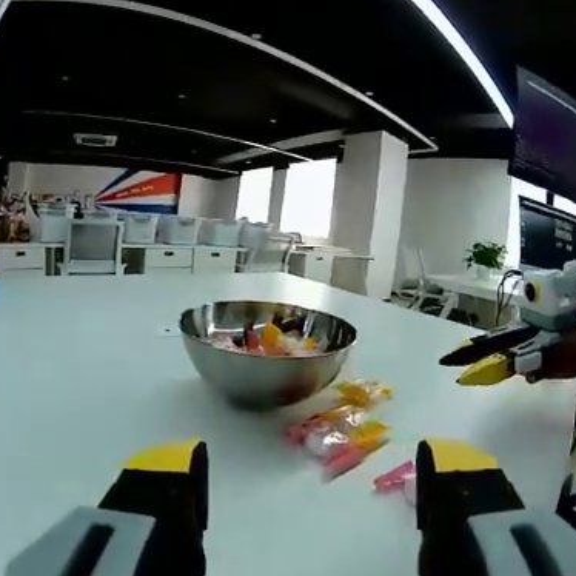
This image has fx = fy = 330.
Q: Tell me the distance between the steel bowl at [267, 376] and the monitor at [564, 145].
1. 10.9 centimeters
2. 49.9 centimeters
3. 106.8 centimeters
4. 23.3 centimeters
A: 3
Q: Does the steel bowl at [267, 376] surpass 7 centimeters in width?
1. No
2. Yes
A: 2
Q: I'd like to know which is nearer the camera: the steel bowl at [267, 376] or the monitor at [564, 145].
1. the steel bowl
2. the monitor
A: 1
